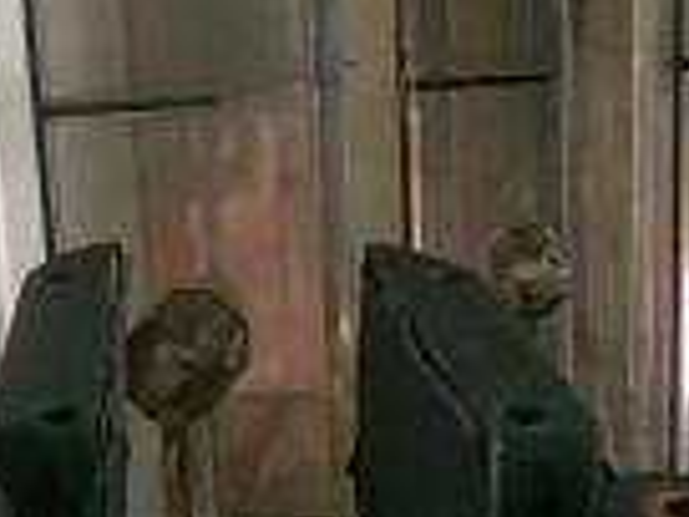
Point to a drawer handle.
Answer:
(189, 473)

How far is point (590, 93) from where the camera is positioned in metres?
0.144

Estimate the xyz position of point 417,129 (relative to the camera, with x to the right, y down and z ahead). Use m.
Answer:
(0.009, -0.017, 0.146)

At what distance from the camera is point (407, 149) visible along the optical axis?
14.7 centimetres

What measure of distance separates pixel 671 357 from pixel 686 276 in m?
0.011

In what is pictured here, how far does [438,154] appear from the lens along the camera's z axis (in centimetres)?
14.7

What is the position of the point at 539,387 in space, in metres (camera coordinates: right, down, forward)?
(0.013, 0.009, 0.081)

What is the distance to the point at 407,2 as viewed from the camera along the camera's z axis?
0.470 ft

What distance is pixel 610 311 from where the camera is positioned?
149mm

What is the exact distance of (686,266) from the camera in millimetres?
147

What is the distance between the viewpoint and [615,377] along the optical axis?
0.151 metres

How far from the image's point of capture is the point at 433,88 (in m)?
0.145
